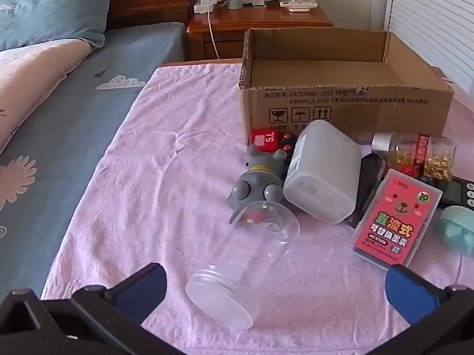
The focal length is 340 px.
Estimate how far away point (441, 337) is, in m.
0.07
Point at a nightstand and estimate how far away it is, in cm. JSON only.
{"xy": [258, 20], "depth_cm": 99.9}
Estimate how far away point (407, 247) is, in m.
0.26
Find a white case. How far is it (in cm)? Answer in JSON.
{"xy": [323, 178], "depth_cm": 27.6}
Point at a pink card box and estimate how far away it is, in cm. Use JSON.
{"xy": [398, 220], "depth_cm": 27.4}
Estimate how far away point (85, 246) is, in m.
0.28
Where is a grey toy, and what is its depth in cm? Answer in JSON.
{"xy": [256, 182], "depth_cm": 28.9}
